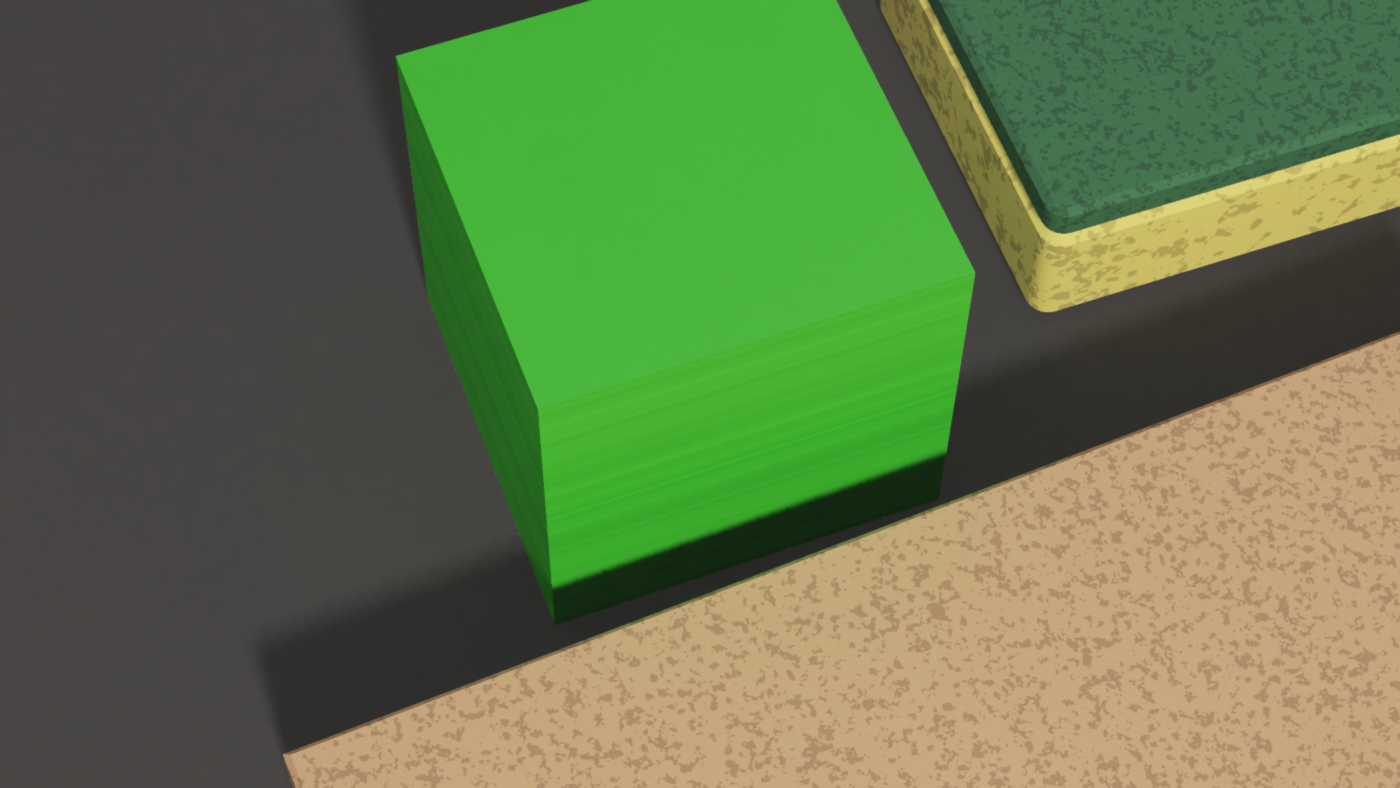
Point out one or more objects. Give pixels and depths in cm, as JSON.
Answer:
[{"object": "block", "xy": [684, 284], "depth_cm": 34.4}]

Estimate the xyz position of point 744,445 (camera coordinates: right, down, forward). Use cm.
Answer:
(0.6, 0.6, 35.9)

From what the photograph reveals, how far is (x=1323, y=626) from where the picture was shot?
14.02 inches

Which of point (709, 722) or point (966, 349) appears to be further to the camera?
point (966, 349)

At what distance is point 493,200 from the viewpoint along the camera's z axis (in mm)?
350

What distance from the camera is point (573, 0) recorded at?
438mm

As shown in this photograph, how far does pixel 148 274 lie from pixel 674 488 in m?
0.095

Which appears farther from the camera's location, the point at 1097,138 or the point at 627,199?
the point at 1097,138

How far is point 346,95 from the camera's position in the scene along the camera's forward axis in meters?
0.428

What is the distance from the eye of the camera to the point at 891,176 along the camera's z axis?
1.155ft

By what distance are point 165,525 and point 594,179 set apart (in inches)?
3.28

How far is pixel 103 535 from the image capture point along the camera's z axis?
15.29 inches

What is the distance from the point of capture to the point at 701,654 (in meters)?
0.353

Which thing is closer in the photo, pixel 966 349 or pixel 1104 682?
pixel 1104 682

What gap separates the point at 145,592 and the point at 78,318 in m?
0.046

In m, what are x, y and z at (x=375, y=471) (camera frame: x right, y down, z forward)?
(-0.045, 0.011, 0.394)

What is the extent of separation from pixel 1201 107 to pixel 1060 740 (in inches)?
3.84

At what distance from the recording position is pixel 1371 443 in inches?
14.57
